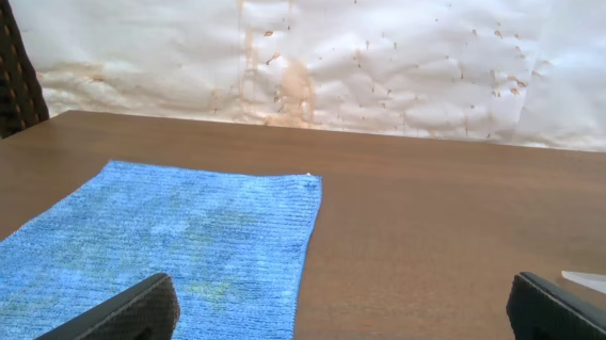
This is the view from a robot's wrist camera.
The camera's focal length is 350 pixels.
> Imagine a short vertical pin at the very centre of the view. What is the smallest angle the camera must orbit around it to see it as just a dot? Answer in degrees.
60
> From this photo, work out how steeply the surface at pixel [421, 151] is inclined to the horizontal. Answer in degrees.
0
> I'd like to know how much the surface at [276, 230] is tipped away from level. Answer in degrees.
0
